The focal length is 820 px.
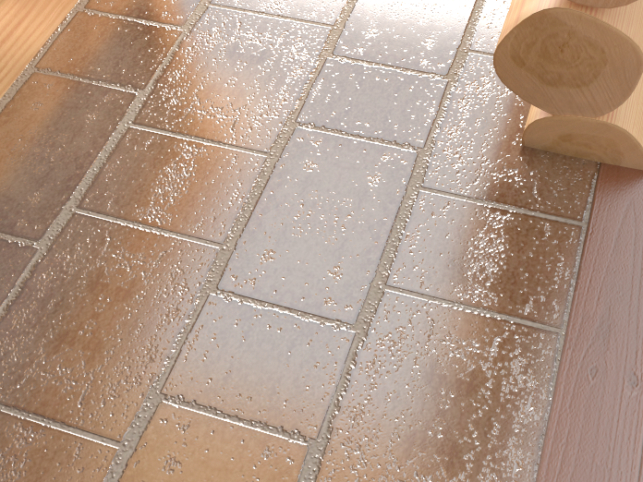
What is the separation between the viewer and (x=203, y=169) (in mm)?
2144

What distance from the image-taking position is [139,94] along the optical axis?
232 cm

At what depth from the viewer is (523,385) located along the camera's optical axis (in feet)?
5.65

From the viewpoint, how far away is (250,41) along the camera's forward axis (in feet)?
7.91

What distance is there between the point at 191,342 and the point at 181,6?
117cm

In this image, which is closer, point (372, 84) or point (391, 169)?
point (391, 169)

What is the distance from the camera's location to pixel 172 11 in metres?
2.52

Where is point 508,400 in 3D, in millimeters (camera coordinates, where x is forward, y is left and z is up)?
(1705, -391, -333)

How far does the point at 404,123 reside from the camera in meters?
2.17

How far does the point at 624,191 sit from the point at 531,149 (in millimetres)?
257

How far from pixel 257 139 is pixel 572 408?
1053mm

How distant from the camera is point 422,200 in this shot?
6.63 ft

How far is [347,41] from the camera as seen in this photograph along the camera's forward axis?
7.79 feet

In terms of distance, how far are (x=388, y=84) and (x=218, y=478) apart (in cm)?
115

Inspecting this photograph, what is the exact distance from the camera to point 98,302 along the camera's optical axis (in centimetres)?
194

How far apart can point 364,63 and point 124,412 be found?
1157 mm

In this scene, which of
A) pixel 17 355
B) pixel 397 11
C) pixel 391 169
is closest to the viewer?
pixel 17 355

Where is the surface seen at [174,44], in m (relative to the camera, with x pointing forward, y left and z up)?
(2.43, 0.44, 0.58)

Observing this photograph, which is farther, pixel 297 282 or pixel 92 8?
pixel 92 8

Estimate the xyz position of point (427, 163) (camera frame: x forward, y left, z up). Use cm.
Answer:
(209, -27, 20)

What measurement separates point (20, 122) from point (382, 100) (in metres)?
1.00

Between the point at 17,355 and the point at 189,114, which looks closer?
the point at 17,355

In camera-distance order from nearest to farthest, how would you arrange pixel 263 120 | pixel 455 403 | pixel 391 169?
pixel 455 403 < pixel 391 169 < pixel 263 120
